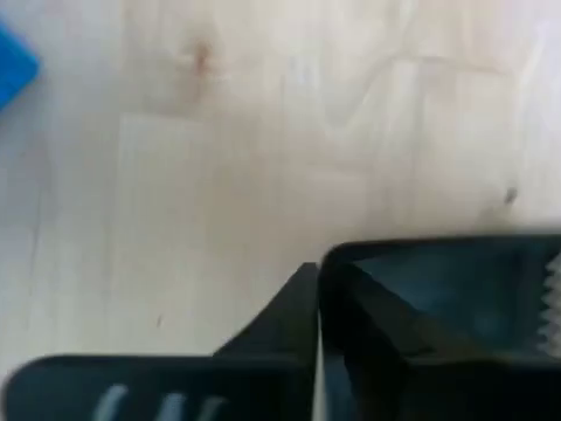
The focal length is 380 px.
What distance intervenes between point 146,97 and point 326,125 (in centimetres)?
6.3

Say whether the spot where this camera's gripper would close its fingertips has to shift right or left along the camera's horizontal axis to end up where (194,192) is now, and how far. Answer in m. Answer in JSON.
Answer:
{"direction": "left", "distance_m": 0.044}

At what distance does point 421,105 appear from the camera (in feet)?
0.45

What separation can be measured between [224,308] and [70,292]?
5.6 cm

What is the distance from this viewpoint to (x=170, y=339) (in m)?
0.14

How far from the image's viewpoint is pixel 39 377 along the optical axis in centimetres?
3.6

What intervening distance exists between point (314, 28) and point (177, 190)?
0.07m

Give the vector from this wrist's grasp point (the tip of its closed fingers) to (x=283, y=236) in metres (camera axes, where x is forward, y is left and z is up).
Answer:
(0.033, 0.012, 0.009)

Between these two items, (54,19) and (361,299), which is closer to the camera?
(361,299)

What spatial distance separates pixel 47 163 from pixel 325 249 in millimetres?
102

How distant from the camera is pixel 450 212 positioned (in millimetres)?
146

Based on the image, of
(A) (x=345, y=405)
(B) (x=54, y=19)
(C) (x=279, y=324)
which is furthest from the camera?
(A) (x=345, y=405)

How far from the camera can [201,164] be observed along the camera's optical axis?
0.14 metres

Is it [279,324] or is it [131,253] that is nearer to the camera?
[279,324]

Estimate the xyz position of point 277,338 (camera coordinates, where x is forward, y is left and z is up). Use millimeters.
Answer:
(62, 0, -21)

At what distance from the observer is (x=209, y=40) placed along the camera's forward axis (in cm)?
12.8

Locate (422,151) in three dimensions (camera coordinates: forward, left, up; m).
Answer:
(0.141, -0.053, 0.022)

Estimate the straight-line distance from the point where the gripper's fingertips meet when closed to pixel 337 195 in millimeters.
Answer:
41

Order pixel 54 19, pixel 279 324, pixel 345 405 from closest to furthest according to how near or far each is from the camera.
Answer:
pixel 279 324 → pixel 54 19 → pixel 345 405

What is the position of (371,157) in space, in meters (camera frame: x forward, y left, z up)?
(0.140, -0.034, 0.020)

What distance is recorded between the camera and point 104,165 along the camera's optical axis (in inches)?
5.20

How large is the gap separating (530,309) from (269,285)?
0.353 ft

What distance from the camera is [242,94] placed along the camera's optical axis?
0.13 metres

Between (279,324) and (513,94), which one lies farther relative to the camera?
(513,94)

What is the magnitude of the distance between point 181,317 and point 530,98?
156 mm

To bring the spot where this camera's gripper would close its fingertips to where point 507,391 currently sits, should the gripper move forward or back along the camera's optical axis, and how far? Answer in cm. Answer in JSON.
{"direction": "back", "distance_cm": 7.4}

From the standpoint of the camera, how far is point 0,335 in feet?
0.46
